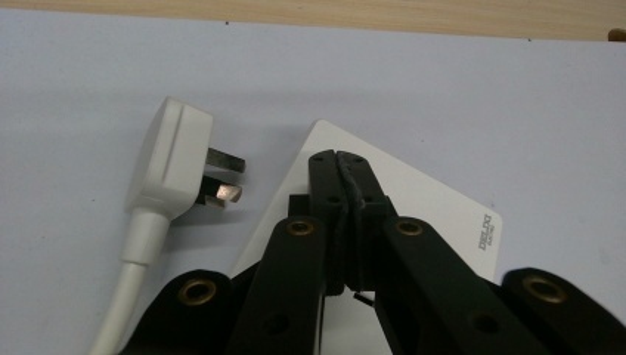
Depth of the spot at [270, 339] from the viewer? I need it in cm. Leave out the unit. 4.7
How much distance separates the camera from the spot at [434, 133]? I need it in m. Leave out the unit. 0.167
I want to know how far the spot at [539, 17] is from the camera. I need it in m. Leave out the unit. 0.267
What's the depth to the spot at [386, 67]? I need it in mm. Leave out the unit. 178
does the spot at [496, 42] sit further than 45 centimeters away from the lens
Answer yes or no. no
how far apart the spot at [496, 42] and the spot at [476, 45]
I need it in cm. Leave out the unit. 1.8
